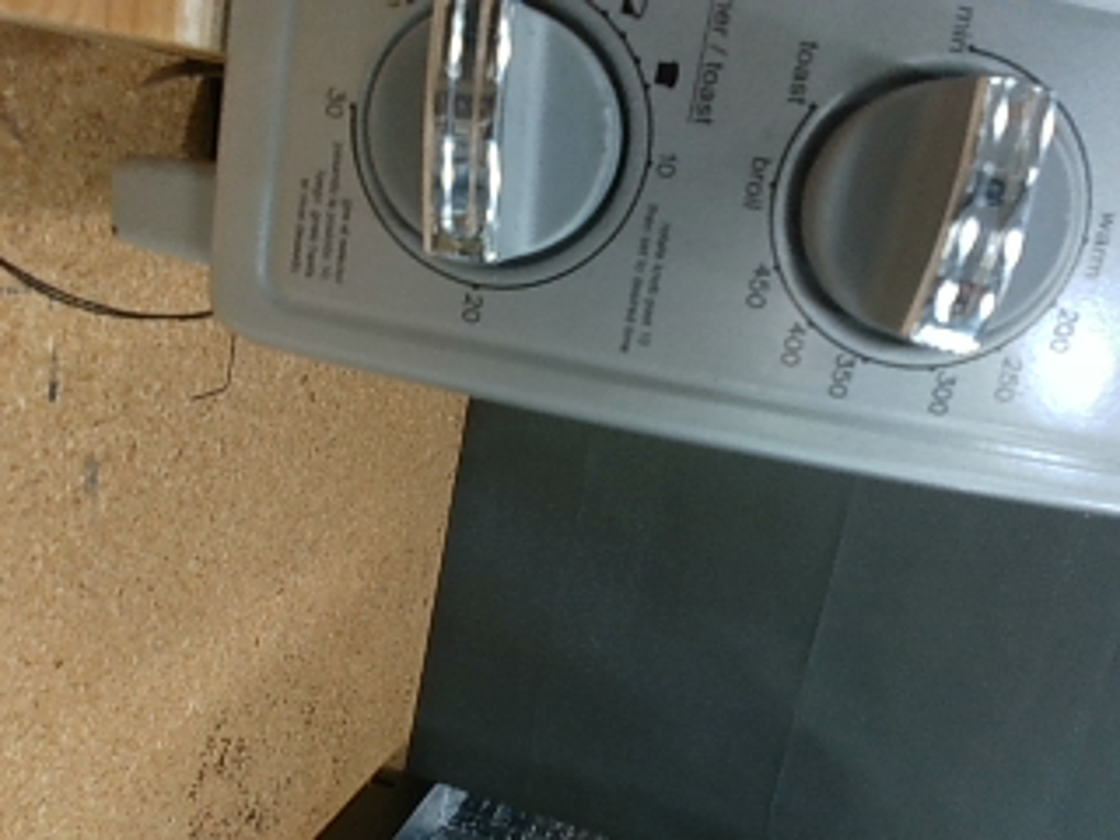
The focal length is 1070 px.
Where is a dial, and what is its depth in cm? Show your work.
Position in the image: (943, 208)
Endpoints: (799, 217), (1083, 217)
Span in the image = 1083 - 799 = 284 px
Real span: about 3.7 cm
Distance = focal length * real span / span in the image = 1070 * 3.7 / 284 = 13.9 cm
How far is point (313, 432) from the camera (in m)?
0.38
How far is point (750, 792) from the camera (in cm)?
54.1
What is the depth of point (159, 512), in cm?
30.0
